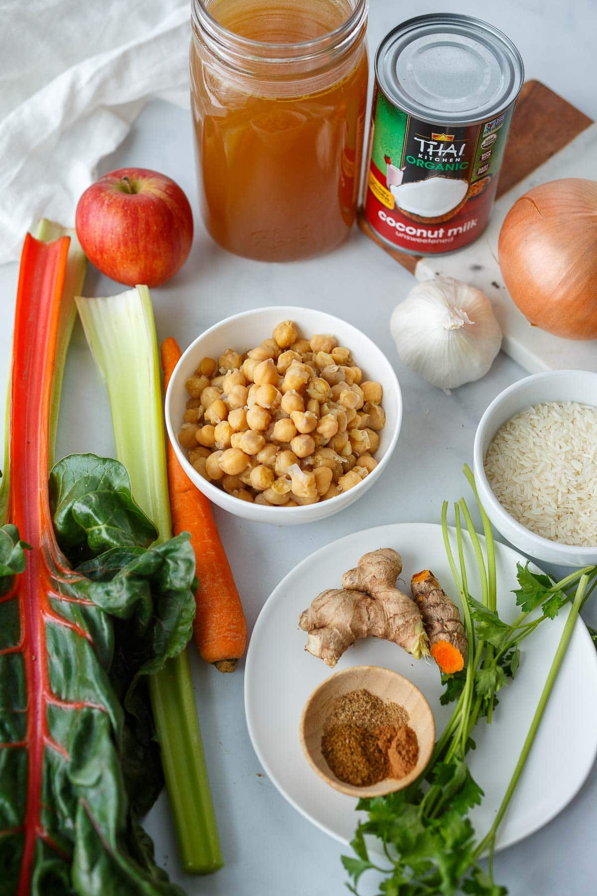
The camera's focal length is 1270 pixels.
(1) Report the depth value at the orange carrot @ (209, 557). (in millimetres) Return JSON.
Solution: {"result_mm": 640}
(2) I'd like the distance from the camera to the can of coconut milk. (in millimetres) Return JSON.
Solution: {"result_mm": 651}
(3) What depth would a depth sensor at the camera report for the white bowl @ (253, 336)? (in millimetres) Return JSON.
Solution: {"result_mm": 681}
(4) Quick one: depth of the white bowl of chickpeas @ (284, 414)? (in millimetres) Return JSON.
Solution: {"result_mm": 637}
